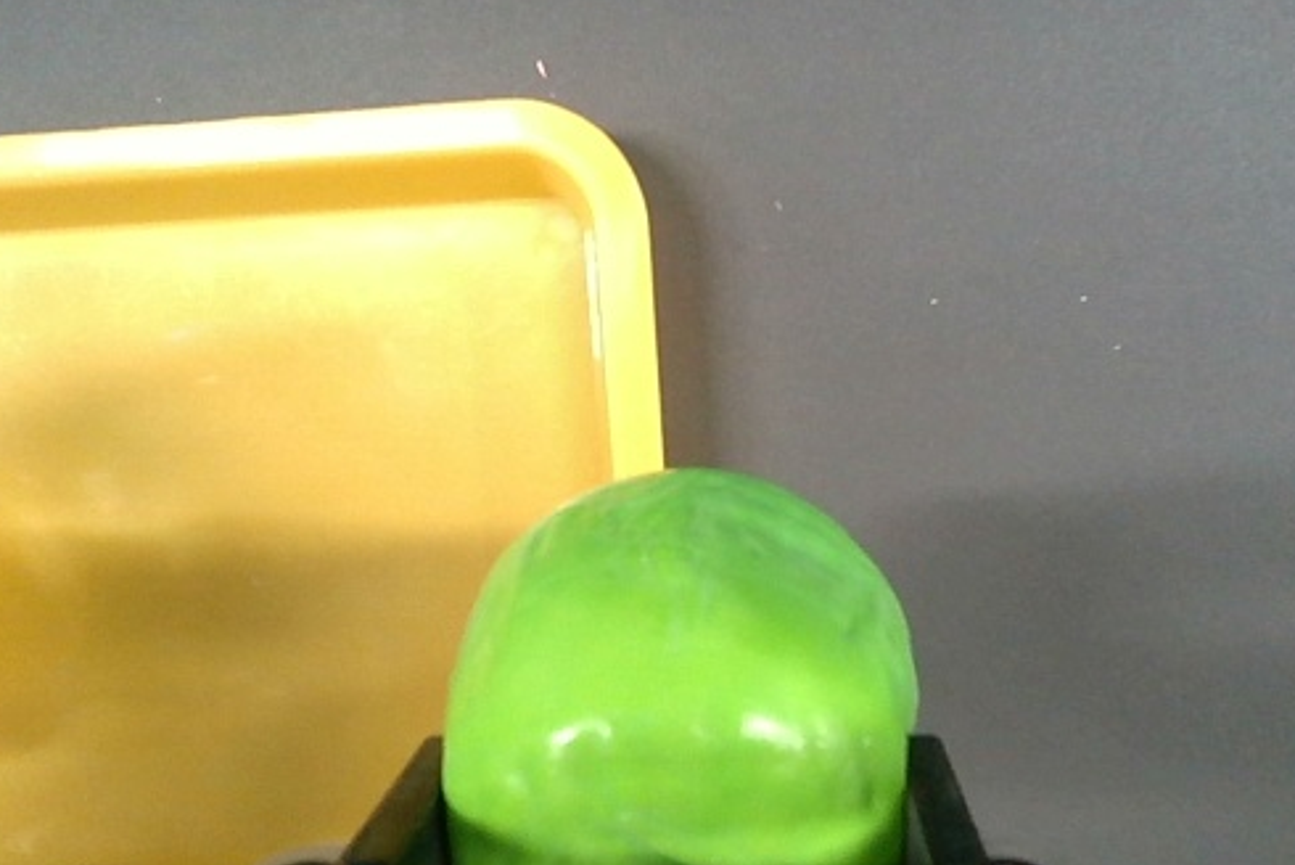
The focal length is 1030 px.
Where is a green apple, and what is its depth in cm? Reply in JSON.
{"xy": [677, 789], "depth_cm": 13.1}
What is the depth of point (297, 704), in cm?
33.5
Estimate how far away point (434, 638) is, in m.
0.327
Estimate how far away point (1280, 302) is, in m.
0.293
